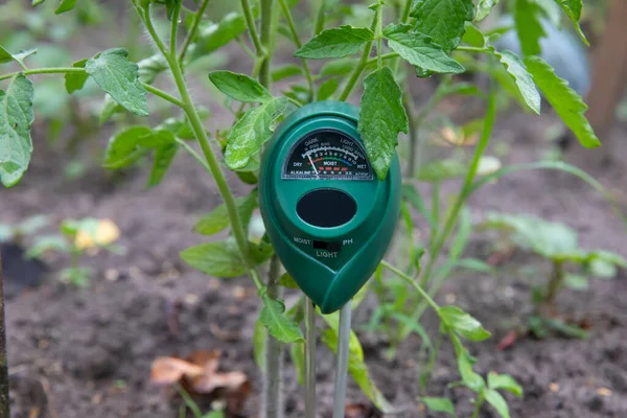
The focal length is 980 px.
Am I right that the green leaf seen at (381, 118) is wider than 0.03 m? no
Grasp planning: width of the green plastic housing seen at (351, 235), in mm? 61 mm
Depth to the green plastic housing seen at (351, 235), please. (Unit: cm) 44 cm
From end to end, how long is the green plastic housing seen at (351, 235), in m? 0.09 m
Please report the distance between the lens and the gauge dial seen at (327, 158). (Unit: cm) 44 cm
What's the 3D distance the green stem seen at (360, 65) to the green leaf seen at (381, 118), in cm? 5 cm
